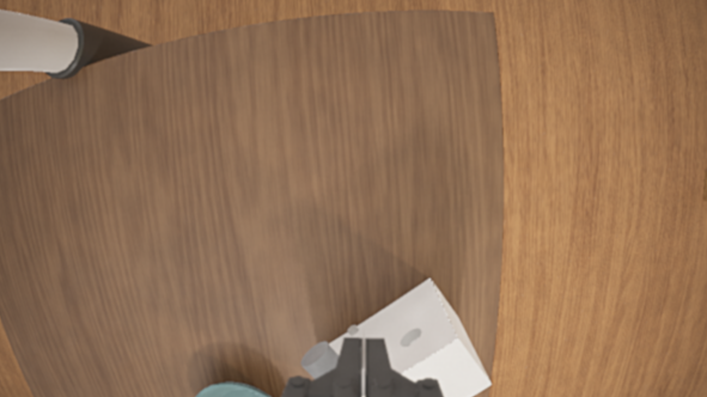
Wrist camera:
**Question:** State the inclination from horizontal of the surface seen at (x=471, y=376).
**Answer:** Roughly 0 degrees

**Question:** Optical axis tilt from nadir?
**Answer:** Roughly 10 degrees

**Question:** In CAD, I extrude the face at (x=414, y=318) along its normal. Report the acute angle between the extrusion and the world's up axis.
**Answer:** Roughly 90 degrees

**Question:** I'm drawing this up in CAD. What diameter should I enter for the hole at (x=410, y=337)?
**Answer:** Roughly 3 centimetres

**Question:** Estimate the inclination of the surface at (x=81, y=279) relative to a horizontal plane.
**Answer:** Roughly 0 degrees

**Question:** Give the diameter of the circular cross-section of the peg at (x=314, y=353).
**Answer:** Roughly 4 centimetres

